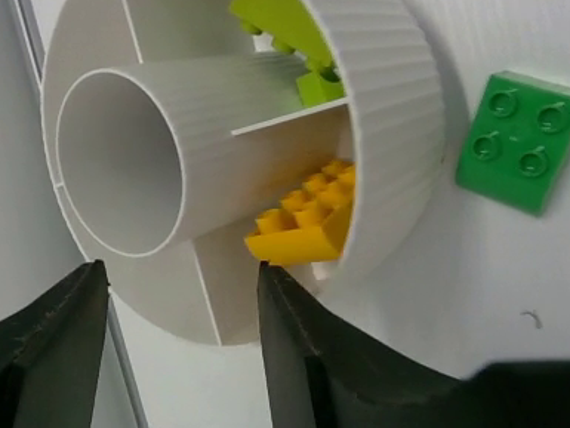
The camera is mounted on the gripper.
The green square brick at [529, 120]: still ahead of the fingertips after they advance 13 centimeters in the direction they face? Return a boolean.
False
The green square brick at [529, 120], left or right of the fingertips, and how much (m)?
Right 0.117 meters
